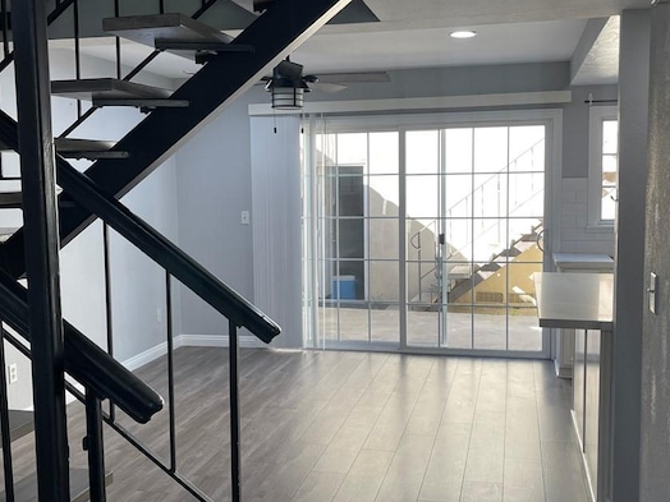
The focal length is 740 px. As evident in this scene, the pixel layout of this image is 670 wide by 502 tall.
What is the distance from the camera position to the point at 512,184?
20.6 feet

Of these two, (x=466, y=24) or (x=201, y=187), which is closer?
(x=466, y=24)

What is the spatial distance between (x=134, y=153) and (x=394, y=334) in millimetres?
4119

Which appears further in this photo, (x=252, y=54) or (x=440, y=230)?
(x=440, y=230)

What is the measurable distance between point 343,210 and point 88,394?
5.45 m

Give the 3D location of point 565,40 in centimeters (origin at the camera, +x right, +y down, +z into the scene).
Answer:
(159, -145, 514)

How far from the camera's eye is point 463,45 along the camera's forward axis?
207 inches

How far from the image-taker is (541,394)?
5.25m

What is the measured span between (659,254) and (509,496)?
5.82 feet

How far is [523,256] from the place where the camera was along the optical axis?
248 inches

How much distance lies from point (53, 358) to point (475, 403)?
4175mm

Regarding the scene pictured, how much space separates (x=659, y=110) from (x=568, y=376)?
3.80m

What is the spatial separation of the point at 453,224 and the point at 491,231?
330mm

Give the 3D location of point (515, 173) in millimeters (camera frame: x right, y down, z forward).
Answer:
(1520, -656, 6256)

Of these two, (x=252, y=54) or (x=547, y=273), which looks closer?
(x=252, y=54)

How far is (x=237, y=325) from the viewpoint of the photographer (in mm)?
1837

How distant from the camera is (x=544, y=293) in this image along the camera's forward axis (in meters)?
4.05

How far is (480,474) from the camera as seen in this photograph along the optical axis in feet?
12.4

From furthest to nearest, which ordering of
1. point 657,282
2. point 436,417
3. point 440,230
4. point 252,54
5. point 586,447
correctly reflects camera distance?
point 440,230 > point 436,417 > point 586,447 > point 252,54 > point 657,282

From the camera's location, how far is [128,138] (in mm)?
2902

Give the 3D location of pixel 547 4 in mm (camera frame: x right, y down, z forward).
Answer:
(809, -938, 2831)

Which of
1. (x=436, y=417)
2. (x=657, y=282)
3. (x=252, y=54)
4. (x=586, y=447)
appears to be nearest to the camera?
(x=657, y=282)

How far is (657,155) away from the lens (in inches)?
88.8
